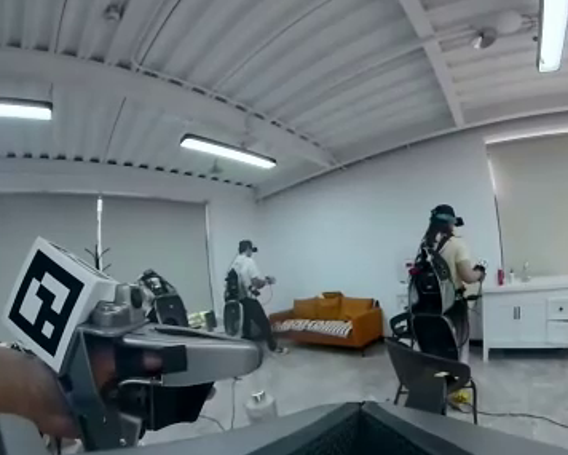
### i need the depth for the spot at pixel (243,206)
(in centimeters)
roughly 472.3 cm

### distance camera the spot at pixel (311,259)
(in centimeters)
roughly 385.2 cm

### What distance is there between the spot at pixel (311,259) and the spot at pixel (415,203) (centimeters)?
roughly 182.4 cm

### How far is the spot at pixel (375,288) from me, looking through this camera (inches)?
roughly 118.4 in

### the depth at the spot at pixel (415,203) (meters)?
roughly 2.766 m

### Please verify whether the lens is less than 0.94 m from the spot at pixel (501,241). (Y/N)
N

